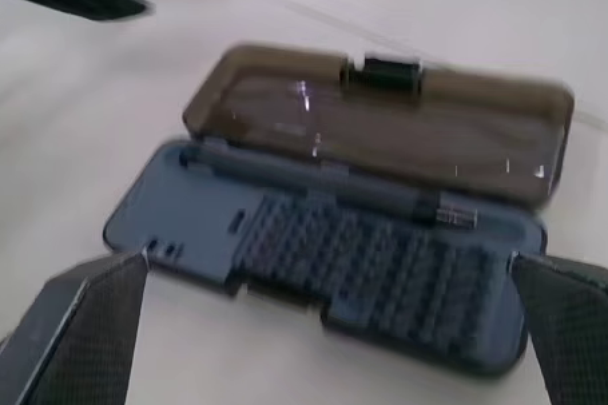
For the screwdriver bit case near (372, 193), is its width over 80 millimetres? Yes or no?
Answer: Yes
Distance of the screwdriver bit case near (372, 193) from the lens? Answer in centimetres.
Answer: 25.9 centimetres
